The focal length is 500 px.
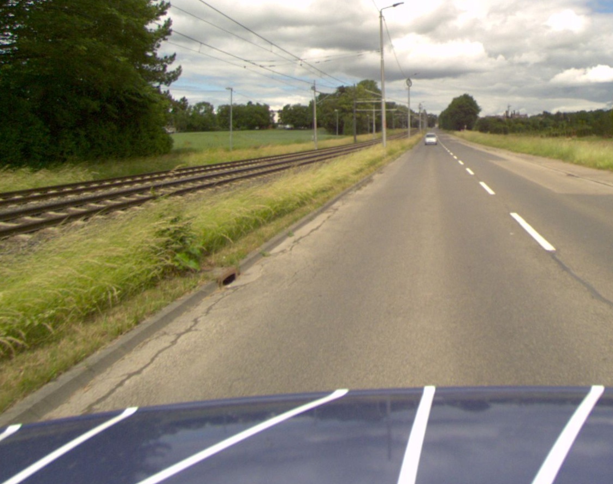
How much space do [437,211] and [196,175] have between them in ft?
50.6

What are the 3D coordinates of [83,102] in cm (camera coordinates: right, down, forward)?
(-1173, -785, 3034)

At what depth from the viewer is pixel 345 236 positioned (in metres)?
8.67

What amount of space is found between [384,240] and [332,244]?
802 mm

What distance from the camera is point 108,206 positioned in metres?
14.8

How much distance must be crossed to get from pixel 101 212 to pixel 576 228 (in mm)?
11252

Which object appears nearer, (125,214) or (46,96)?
(125,214)

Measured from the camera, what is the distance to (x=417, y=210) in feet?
34.4

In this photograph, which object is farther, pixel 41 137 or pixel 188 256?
pixel 41 137

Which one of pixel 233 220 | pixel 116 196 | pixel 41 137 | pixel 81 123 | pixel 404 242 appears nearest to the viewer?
pixel 233 220

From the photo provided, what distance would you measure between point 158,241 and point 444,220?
17.7ft

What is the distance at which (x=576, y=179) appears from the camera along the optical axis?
1555cm

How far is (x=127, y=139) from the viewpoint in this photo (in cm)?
3566

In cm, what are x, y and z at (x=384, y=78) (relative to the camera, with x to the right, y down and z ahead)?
(451, -928, 2756)

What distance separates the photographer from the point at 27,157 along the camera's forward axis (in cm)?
2929

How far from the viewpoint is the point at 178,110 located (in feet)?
141

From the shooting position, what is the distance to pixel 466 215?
9.64m

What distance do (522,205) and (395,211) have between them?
2843mm

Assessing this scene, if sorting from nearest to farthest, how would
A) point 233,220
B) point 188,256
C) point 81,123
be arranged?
point 188,256, point 233,220, point 81,123

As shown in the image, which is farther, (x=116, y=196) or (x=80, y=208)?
(x=116, y=196)

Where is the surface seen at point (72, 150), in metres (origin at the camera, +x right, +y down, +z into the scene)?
(-12.48, -5.40, 31.49)

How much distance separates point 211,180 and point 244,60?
37.2 ft

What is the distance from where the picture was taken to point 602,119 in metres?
66.2
